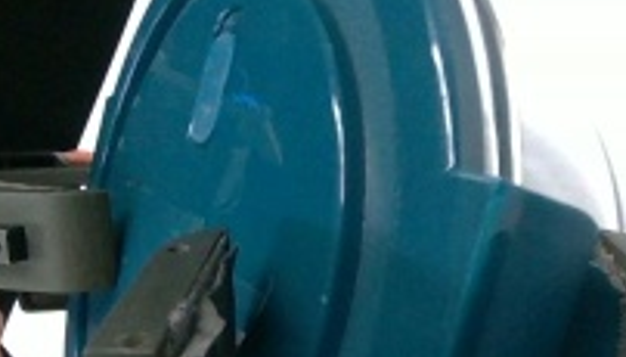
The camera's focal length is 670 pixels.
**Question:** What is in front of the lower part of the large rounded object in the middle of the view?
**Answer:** A dark grey gripper finger is in front of its lower part.

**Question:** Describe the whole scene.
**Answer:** A close-up shows a glossy teal-blue, rounded object with a raised rim, filling most of the view. Dark grey gripper parts reach in from the left and bottom. The background is black at the upper left and bright white on the right.

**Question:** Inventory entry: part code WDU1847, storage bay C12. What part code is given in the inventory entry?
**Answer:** The part code is WDU1847.

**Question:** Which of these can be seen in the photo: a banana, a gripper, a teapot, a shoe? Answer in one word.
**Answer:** Gripper

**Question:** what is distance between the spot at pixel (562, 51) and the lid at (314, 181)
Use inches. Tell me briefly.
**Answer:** The distance of the spot at pixel (562, 51) from the lid at (314, 181) is about 4.4in.

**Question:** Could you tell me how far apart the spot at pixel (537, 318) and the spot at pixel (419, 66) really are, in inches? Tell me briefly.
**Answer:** As the crow flies, the spot at pixel (537, 318) to the spot at pixel (419, 66) is 1.3in.

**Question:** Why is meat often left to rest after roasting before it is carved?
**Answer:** Resting helps the meat hold on to its juices when it is cut.

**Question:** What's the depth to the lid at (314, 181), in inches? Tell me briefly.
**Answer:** The lid at (314, 181) has a depth from the camera of 3.6in.

